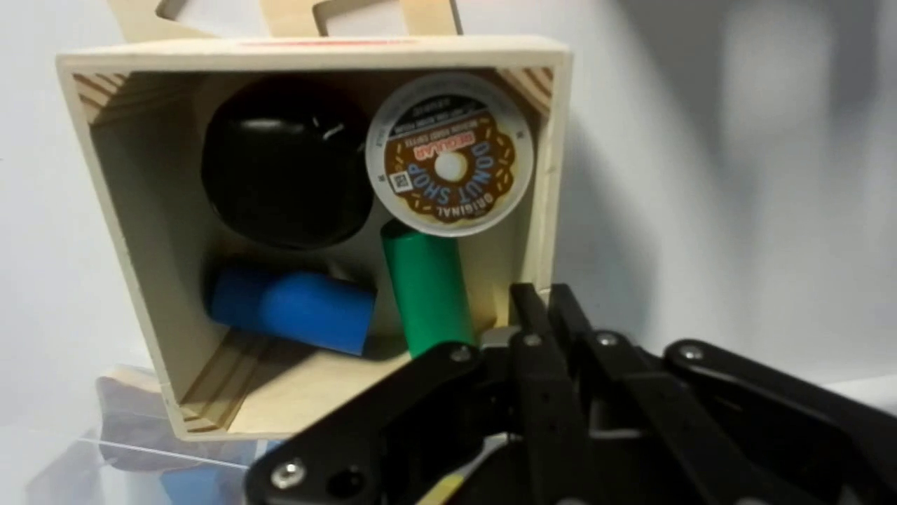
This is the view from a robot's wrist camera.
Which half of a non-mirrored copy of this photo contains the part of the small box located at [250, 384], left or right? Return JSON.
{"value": "left"}
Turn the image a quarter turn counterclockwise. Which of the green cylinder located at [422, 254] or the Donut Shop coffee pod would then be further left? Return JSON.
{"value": "the Donut Shop coffee pod"}
